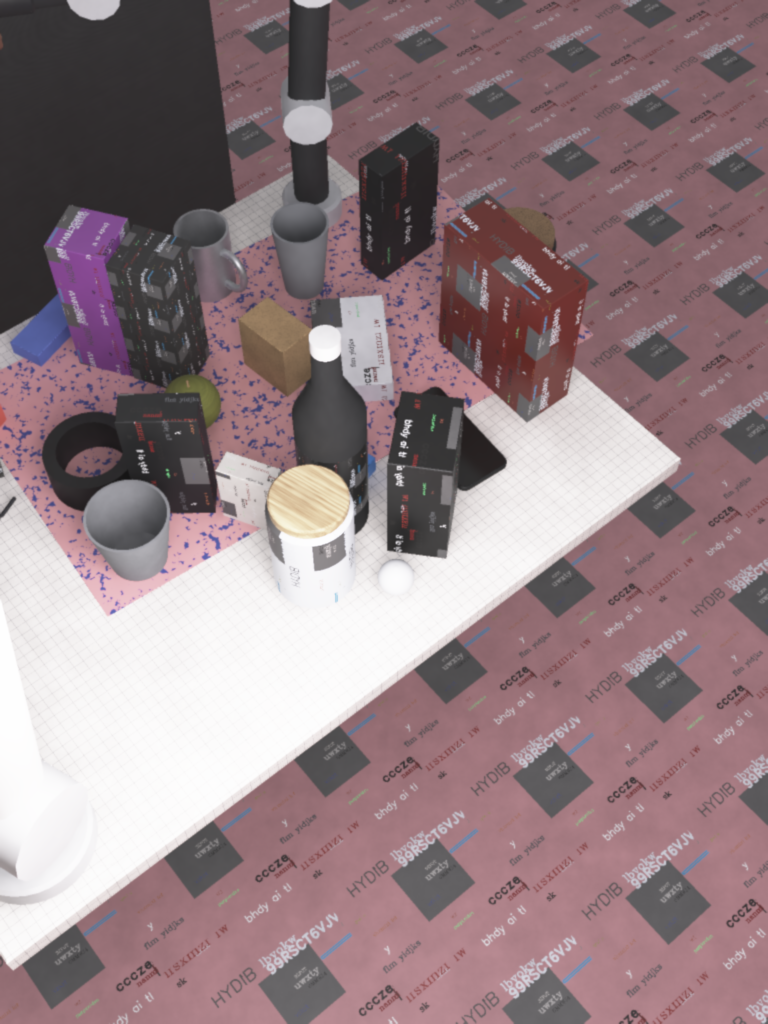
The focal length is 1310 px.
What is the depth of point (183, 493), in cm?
144.5
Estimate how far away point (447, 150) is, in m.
2.73
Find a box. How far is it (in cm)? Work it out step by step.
Position in the image: (158, 305)
Endpoints: (117, 311), (199, 297)
Apparent size = sqrt((199 - 117)^2 + (311 - 297)^2) = 83 px
True size ≈ 9.4 cm
Depth = focal length * true size / apparent size = 1310 * 9.4 / 83 = 148.4 cm
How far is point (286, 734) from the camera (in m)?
1.33
